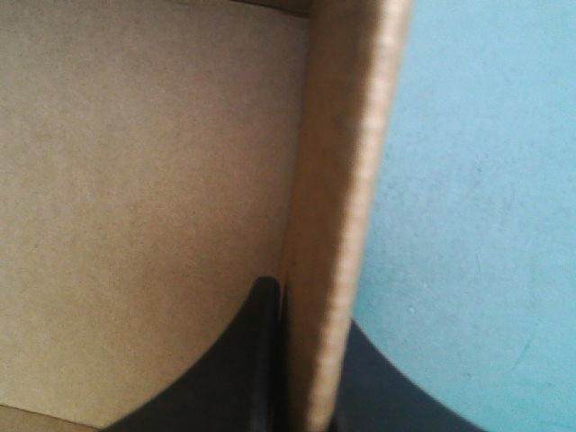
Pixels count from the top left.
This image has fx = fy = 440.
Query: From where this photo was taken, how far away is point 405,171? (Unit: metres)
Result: Close to 0.270 m.
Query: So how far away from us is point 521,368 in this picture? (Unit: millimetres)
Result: About 257 mm from the camera.
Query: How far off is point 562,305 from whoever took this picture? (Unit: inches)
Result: The camera is 10.2 in from point 562,305.
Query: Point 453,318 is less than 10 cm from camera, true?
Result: no
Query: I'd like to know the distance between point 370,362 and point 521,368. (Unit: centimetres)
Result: Straight line: 22.4 cm.
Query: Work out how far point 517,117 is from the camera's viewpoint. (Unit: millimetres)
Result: 268 mm or so.
